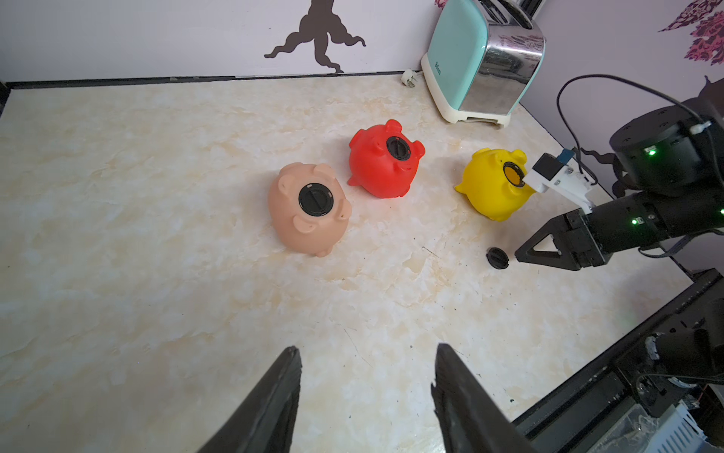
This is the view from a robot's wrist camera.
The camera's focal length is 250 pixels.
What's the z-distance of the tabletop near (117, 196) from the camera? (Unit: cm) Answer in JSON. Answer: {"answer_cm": 36.8}
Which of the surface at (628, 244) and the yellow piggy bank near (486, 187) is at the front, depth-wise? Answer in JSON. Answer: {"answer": "surface at (628, 244)"}
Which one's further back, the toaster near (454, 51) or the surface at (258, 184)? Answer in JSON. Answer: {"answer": "toaster near (454, 51)"}
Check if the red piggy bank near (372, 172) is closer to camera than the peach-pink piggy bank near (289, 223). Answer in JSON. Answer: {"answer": false}
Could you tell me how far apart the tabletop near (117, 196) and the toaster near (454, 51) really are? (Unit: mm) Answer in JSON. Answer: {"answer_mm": 680}
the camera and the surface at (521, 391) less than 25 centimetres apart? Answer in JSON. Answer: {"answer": false}
